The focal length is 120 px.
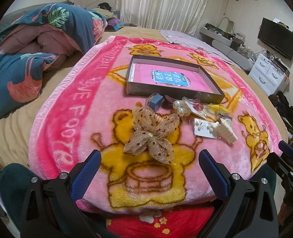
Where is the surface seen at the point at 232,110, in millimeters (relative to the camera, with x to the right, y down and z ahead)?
(302, -29, 337)

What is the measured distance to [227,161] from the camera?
8.53 inches

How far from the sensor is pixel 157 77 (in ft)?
1.243

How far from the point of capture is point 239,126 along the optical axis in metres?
0.282

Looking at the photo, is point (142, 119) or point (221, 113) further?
point (221, 113)

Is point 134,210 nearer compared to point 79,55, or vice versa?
point 134,210

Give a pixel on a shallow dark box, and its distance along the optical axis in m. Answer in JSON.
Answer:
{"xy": [215, 96], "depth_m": 0.312}

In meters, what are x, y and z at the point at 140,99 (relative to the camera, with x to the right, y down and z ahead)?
(-0.016, -0.050, 0.299)

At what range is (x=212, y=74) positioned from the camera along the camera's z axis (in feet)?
1.703

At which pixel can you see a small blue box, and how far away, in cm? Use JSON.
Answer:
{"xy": [154, 100], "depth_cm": 25.7}

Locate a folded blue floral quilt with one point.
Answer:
[24, 53]

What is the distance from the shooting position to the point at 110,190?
17.3 cm

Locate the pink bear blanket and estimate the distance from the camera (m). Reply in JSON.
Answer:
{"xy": [76, 119], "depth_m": 0.236}

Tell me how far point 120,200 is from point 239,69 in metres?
1.332

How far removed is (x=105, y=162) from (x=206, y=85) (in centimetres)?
43.2

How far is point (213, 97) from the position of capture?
316mm

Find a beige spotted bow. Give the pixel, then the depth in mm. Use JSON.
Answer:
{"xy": [151, 134], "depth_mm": 203}

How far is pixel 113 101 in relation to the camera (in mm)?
283

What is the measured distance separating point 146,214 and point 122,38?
895 millimetres

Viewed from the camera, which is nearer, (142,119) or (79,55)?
(142,119)

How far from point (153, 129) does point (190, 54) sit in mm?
706

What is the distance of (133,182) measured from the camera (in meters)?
0.181
